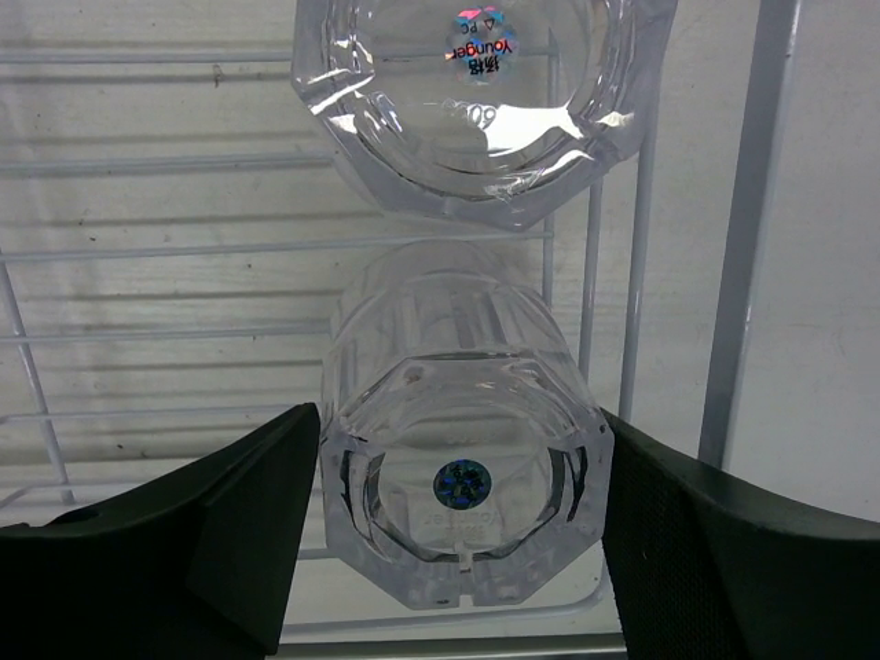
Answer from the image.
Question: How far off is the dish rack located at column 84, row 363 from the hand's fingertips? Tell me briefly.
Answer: 6.5in.

